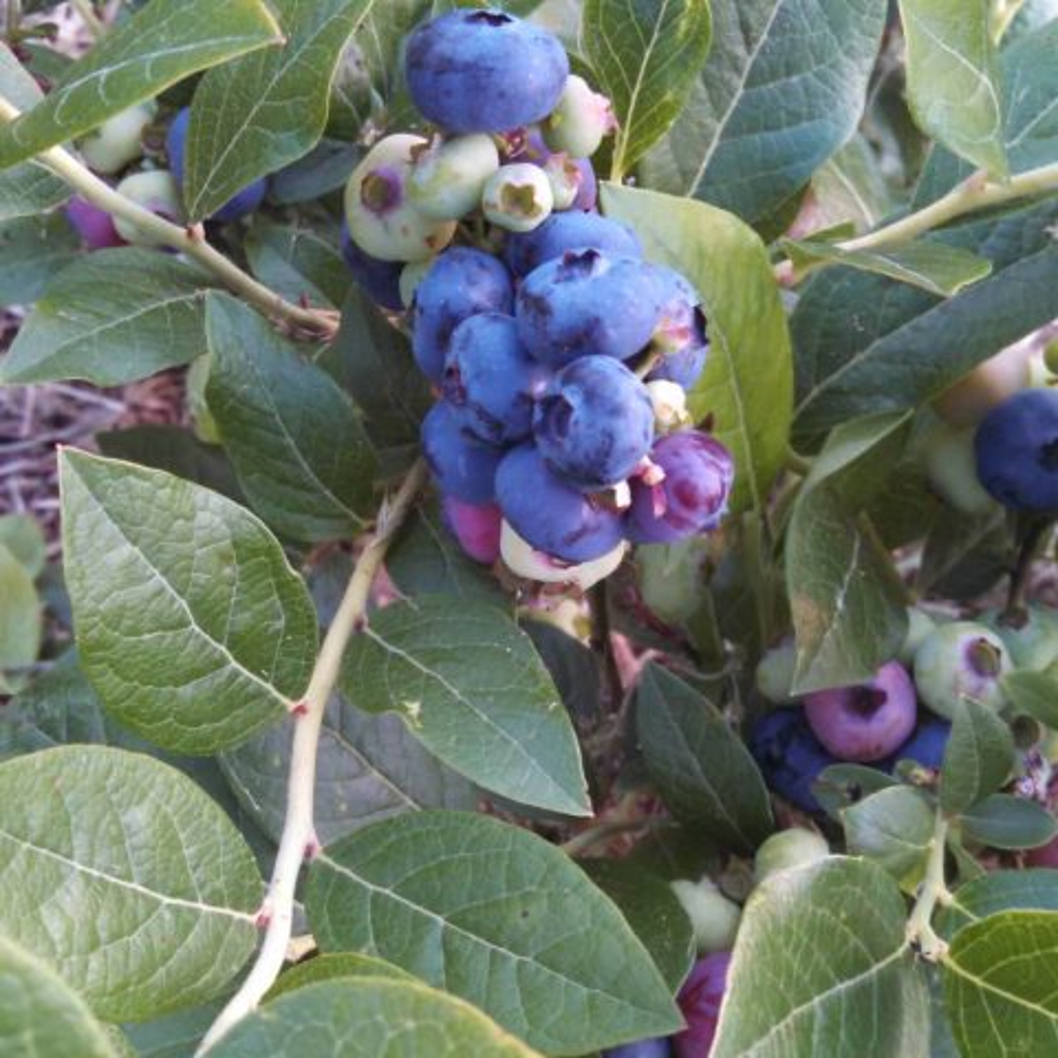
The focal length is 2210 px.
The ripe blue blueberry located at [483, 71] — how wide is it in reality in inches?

0.6

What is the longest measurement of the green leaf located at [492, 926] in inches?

1.5

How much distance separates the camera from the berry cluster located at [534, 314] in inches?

8.1

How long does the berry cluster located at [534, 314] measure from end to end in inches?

2.2

